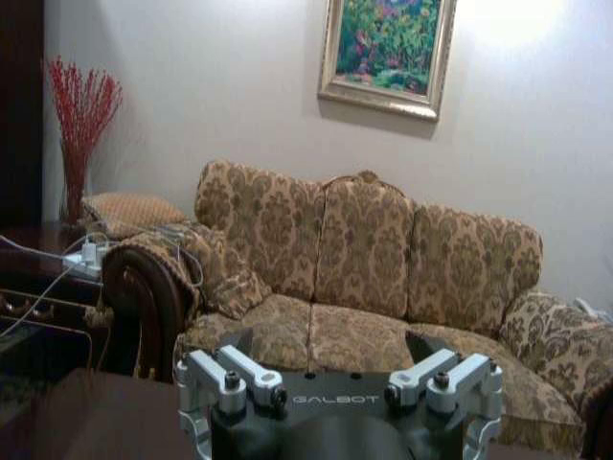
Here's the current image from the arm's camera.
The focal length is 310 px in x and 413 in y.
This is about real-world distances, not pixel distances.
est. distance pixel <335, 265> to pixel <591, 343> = 4.0ft
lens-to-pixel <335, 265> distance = 6.1ft
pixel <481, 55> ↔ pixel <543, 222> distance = 3.2ft
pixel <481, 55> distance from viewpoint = 6.8ft
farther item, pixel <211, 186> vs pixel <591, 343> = pixel <211, 186>
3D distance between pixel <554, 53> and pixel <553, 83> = 0.5ft
